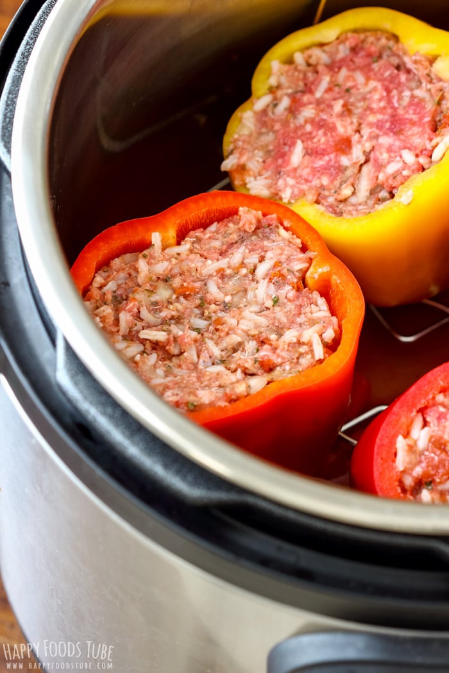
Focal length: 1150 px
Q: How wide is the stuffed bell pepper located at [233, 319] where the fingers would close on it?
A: about 3.3 inches
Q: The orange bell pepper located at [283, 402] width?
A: about 3.2 inches
